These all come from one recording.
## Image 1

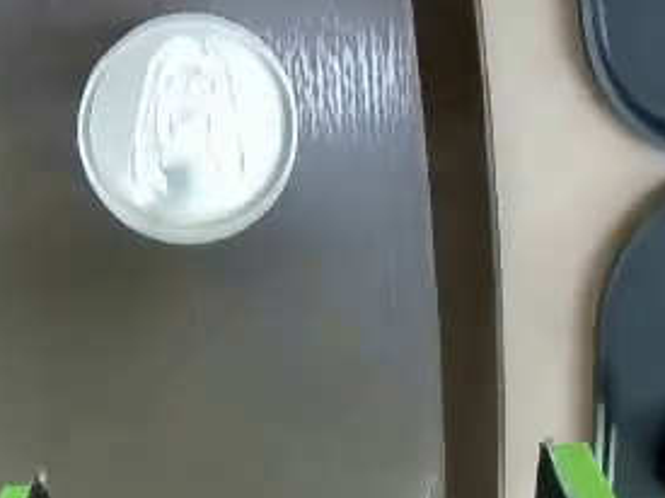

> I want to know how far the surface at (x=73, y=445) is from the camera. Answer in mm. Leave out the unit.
337
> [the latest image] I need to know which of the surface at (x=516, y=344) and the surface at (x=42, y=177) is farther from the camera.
surface at (x=516, y=344)
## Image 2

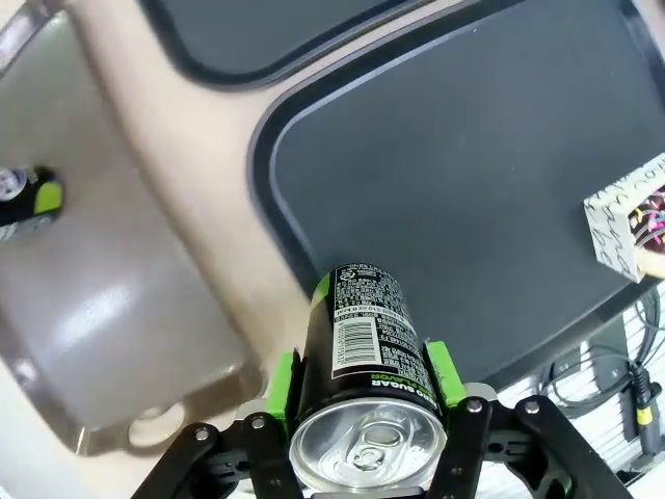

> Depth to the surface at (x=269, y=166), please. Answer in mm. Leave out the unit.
239
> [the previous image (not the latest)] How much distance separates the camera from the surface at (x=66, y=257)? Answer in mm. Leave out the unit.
318
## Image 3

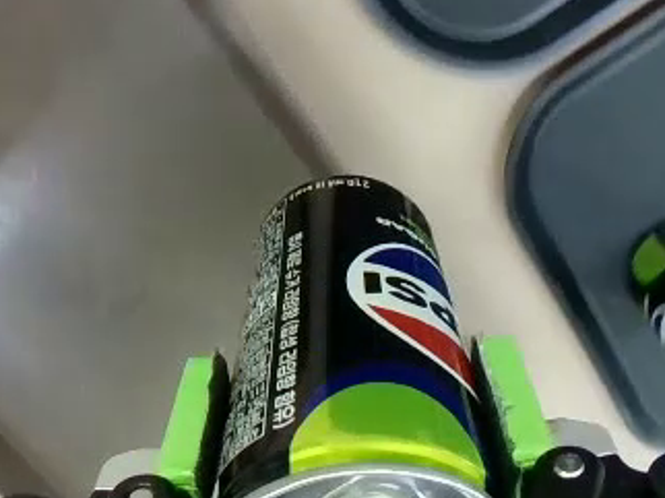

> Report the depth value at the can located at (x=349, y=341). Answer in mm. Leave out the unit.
139
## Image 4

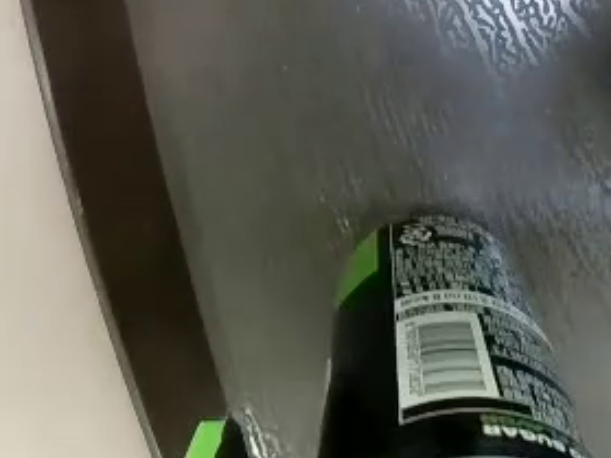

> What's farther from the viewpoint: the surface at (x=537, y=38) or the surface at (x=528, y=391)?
surface at (x=537, y=38)
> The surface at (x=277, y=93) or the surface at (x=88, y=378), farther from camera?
surface at (x=88, y=378)
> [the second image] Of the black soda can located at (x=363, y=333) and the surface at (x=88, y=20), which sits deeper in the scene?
surface at (x=88, y=20)
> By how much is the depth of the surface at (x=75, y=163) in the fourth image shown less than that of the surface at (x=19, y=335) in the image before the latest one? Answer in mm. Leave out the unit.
189
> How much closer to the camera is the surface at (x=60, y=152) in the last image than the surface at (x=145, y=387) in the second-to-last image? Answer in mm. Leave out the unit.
206
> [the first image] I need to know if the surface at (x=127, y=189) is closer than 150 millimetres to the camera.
No.
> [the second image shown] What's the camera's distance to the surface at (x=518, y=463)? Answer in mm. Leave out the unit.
96
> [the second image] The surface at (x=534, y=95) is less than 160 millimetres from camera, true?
No.
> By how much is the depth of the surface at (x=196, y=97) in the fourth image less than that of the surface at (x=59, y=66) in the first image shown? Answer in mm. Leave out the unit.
91
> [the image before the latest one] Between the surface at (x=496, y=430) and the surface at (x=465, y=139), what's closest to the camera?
surface at (x=496, y=430)
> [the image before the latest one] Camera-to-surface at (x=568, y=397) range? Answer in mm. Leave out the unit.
410
